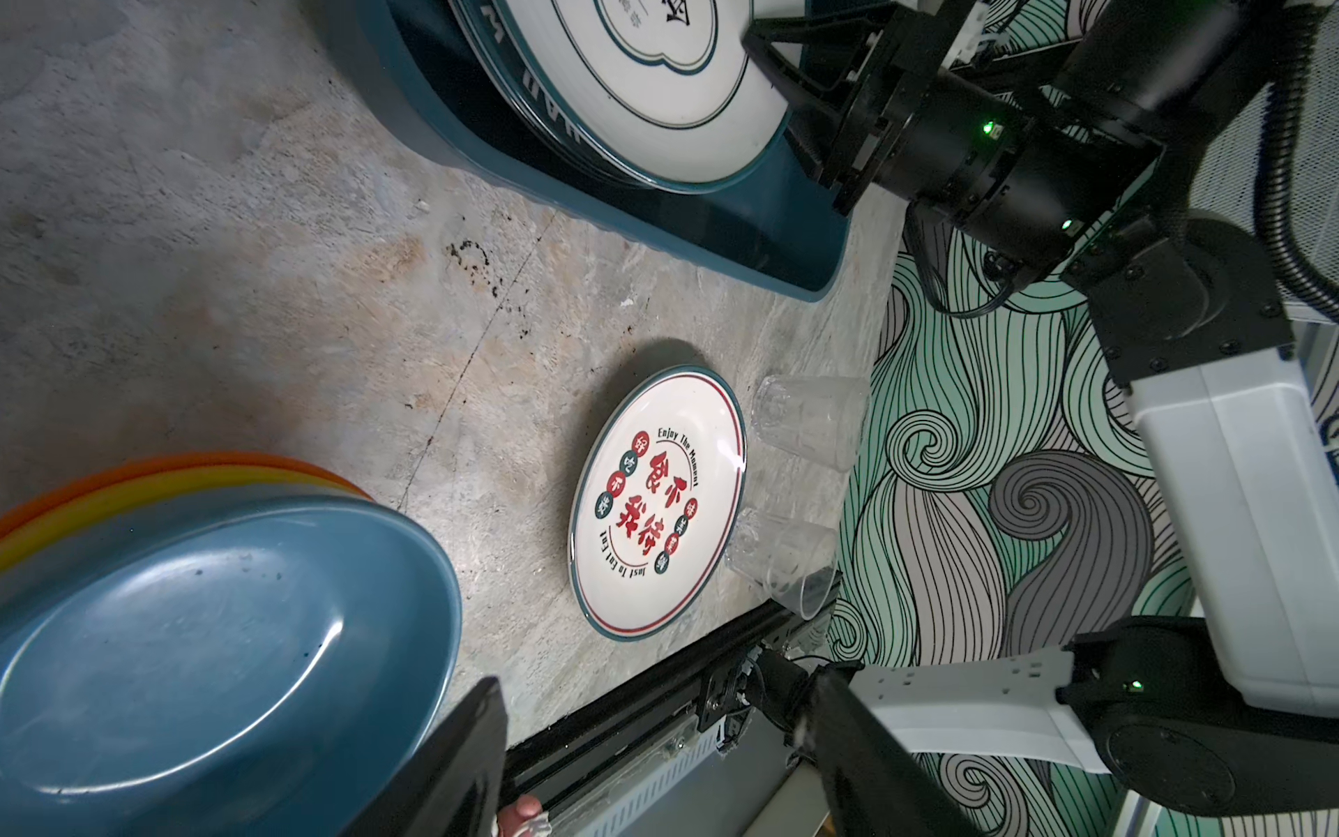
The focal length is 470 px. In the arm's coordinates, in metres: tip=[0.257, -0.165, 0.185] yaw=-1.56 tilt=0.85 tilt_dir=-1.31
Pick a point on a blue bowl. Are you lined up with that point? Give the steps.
Blue bowl: at (230, 640)
Going straight down, the gripper lands at: (449, 545)
Offset right in the picture ~ -0.053 m
Offset up in the picture ~ -0.020 m
Picture right, in the arm's axes = (cos(yaw), sin(yaw)) = (cos(-1.56), sin(-1.56)) = (0.011, -1.000)
Picture up, in the arm's axes = (-sin(yaw), cos(yaw)) = (1.000, 0.011)
Move = offset right * picture right + offset up * picture up = -0.053 * (0.011, -1.000) + (-0.020) * (1.000, 0.011) = (-0.021, 0.053) m
New position = tip + move = (0.257, -0.165) + (-0.021, 0.053) = (0.236, -0.112) m
Distance to move = sqrt((-0.021)**2 + 0.053**2) = 0.057 m
Lined up (within 0.02 m)? 0.057 >= 0.02, so no
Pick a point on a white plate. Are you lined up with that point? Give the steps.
White plate: at (662, 478)
Going straight down, the gripper lands at: (449, 545)
Offset right in the picture ~ 0.201 m
Offset up in the picture ~ -0.059 m (measured parallel to the ground, though from here the point appears above the landing spot)
Picture right, in the arm's axes = (cos(yaw), sin(yaw)) = (cos(-1.56), sin(-1.56)) = (0.011, -1.000)
Picture up, in the arm's axes = (-sin(yaw), cos(yaw)) = (1.000, 0.011)
Move = offset right * picture right + offset up * picture up = 0.201 * (0.011, -1.000) + (-0.059) * (1.000, 0.011) = (-0.057, -0.202) m
New position = tip + move = (0.257, -0.165) + (-0.057, -0.202) = (0.200, -0.367) m
Distance to move = sqrt((-0.057)**2 + (-0.202)**2) = 0.210 m
Lined up (within 0.02 m)? 0.210 >= 0.02, so no
